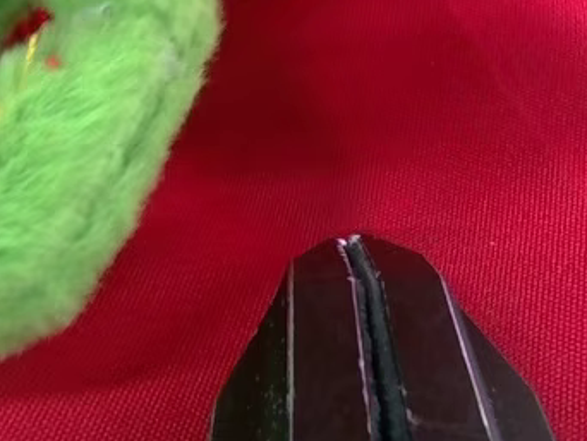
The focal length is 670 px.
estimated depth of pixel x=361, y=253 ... 3.2 inches
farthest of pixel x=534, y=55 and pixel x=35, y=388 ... Pixel x=534, y=55
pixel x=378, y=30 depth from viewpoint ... 4.8 inches
